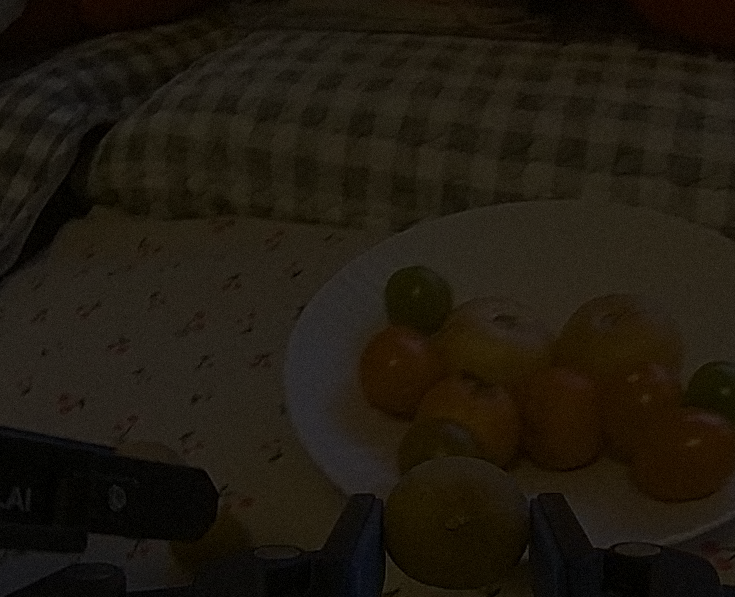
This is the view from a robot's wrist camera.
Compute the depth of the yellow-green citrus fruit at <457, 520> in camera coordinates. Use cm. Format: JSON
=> {"answer_cm": 13.4}
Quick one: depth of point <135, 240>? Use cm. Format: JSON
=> {"answer_cm": 52.1}
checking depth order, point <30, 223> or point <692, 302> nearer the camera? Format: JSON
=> {"answer": "point <692, 302>"}
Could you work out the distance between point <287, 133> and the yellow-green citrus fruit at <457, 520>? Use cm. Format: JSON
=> {"answer_cm": 39.1}
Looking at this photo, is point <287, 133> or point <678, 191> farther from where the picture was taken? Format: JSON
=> {"answer": "point <287, 133>"}
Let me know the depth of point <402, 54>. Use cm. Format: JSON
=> {"answer_cm": 53.7}
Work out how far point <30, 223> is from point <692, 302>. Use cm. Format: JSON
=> {"answer_cm": 40.1}
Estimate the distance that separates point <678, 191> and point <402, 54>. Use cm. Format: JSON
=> {"answer_cm": 21.1}
